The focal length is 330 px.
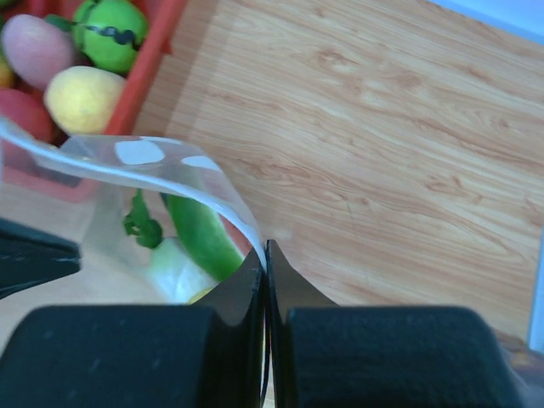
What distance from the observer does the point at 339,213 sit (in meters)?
0.43

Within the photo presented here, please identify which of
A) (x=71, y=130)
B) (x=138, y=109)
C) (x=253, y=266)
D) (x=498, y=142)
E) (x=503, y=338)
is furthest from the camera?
(x=498, y=142)

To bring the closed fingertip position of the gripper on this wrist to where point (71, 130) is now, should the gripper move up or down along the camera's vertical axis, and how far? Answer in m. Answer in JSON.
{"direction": "up", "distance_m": 0.096}

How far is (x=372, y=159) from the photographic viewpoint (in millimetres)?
446

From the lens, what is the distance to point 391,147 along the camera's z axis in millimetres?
452

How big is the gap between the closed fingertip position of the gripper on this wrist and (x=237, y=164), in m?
0.28

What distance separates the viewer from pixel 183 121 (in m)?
0.42

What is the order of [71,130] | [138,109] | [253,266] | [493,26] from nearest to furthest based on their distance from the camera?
1. [253,266]
2. [71,130]
3. [138,109]
4. [493,26]

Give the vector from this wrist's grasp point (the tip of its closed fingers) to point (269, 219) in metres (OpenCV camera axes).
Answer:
(0.003, 0.001, 0.266)

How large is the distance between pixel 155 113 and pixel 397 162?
1.072ft

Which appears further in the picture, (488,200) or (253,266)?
(488,200)

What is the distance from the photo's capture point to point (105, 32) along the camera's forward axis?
1.112ft

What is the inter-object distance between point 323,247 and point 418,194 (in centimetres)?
15.4

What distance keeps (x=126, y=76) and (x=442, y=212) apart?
1.447 feet

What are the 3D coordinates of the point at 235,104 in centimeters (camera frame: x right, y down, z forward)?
(-4.3, -12.8, 43.3)

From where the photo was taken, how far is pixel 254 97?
0.44 m

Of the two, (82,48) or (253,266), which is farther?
(82,48)

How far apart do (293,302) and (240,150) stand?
0.36m

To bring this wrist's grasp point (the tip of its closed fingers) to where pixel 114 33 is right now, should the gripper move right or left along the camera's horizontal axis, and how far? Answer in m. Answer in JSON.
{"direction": "left", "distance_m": 0.160}

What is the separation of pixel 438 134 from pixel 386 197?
0.411 ft

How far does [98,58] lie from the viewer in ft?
1.16

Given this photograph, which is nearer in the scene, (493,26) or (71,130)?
(71,130)

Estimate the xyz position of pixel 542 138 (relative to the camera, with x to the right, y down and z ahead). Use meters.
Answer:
(0.411, -0.096, 0.487)

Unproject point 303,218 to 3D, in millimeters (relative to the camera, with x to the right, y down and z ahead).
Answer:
(45, 20, 421)

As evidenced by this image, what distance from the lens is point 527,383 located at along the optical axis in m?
0.35

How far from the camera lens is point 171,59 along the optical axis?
16.98 inches

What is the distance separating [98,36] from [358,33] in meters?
0.34
